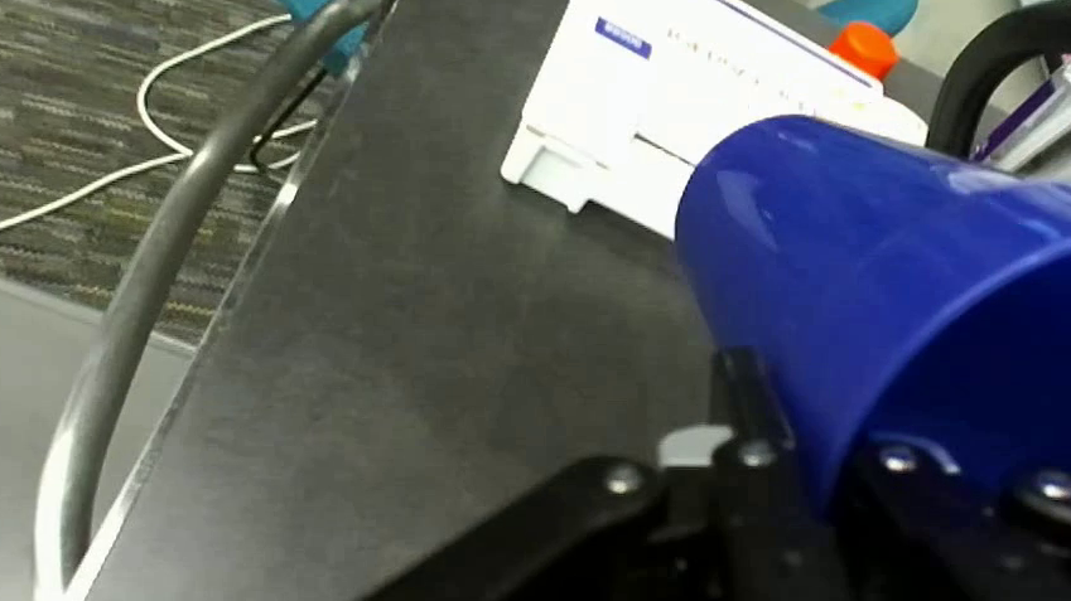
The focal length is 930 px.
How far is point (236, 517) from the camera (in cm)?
35.7
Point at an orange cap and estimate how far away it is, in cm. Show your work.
Pixel: (867, 47)
Edge pixels: (841, 31), (894, 66)
Apparent span = sqrt((894 - 841)^2 + (66 - 31)^2) = 64 px
Real span ≈ 5.2 cm
Distance from the camera = focal length * real span / apparent span = 930 * 5.2 / 64 = 75.6 cm
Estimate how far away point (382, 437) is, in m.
0.40
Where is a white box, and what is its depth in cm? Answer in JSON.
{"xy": [669, 62], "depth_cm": 55.9}
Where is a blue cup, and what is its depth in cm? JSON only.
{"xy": [845, 227], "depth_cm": 15.8}
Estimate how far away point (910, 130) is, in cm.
65.1
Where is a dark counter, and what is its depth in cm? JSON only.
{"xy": [454, 366], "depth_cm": 44.2}
